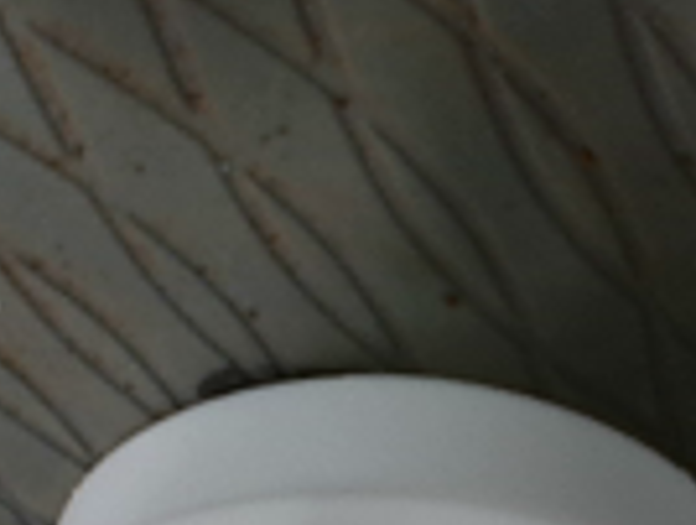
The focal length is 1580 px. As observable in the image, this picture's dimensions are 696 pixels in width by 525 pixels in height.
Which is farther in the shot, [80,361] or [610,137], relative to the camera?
[80,361]

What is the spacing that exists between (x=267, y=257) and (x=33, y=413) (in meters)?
0.028

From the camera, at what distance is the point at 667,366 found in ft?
0.389

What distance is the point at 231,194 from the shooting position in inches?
4.38

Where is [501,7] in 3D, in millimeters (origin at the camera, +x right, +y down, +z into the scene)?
(9, -16, 97)

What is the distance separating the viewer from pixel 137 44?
0.337 feet

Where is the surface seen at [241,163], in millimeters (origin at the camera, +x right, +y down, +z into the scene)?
(-7, -7, 109)

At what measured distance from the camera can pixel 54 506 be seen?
14.0 centimetres

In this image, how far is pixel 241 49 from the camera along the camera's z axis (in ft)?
0.334

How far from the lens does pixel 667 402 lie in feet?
0.399

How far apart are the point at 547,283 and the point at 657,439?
0.020 m

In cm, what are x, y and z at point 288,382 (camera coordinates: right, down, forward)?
(-0.5, 0.9, 12.5)

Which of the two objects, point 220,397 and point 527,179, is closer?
point 527,179

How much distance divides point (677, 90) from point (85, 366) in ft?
0.173

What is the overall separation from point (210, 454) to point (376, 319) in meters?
0.017

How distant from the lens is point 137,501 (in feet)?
0.412

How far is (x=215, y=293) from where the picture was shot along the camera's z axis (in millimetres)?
119

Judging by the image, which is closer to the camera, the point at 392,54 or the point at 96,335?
the point at 392,54

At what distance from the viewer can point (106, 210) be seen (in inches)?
4.47

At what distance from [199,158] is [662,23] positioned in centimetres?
3.3
